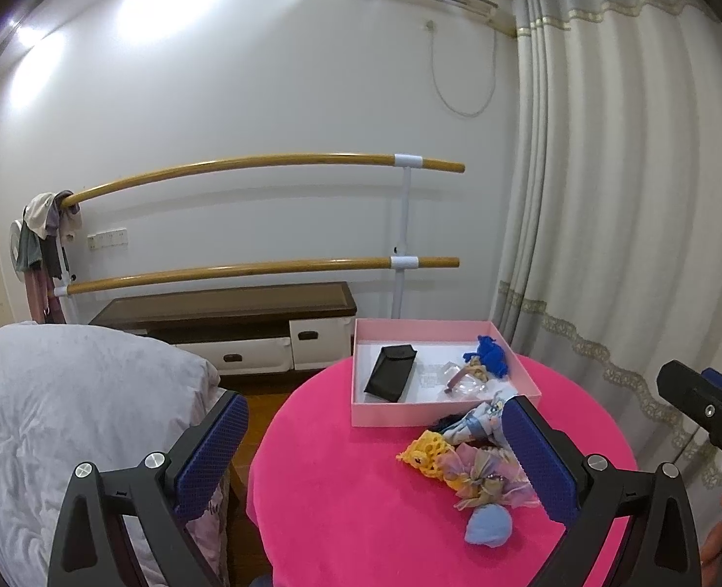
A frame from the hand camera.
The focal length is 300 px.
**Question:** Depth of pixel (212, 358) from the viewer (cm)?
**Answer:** It's about 141.3 cm away.

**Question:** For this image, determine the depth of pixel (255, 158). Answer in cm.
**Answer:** Estimated at 117.4 cm.

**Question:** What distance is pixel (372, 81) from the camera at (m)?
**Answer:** Roughly 1.330 m.

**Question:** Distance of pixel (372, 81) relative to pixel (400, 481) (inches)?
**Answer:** 65.6 in

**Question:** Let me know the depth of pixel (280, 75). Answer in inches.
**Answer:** It's about 48.6 in away.

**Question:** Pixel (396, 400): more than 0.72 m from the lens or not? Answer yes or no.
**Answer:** No.

